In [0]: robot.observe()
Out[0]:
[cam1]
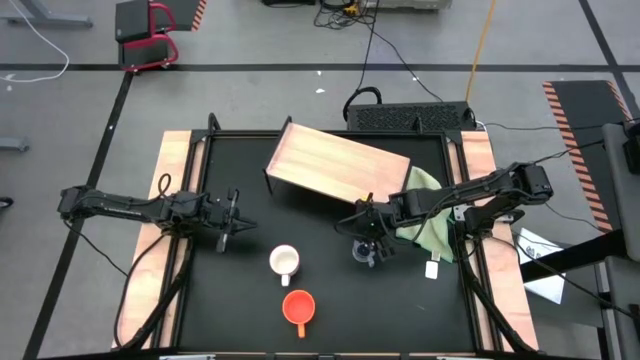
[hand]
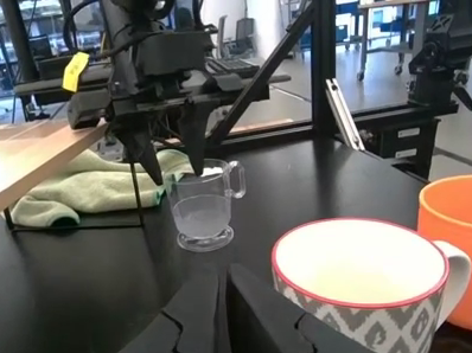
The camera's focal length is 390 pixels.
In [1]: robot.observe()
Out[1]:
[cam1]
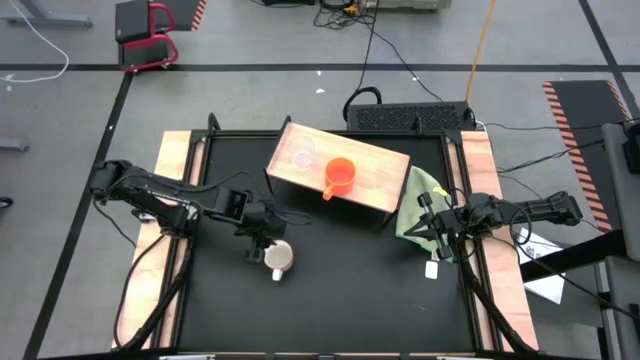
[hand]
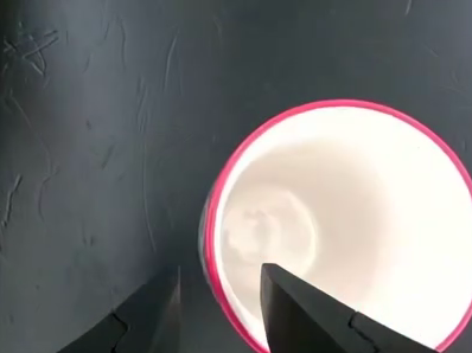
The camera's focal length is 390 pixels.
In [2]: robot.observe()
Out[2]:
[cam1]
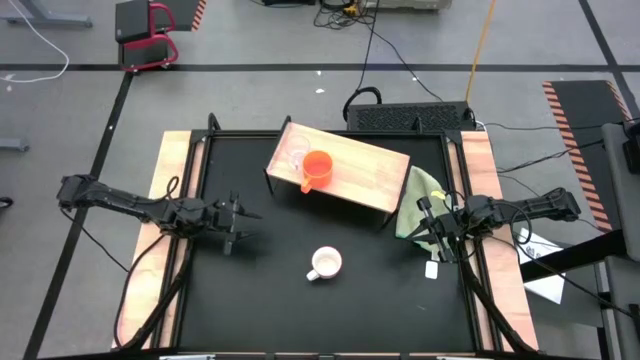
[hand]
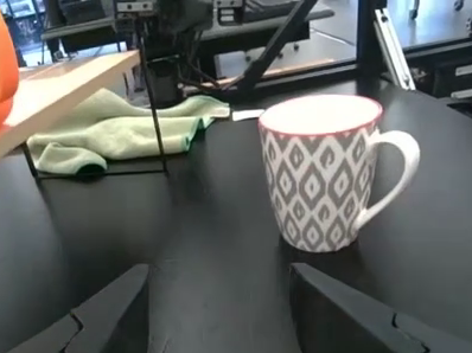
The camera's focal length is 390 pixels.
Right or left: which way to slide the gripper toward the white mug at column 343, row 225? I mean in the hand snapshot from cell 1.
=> right
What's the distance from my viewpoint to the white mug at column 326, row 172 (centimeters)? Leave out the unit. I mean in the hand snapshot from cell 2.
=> 26.0
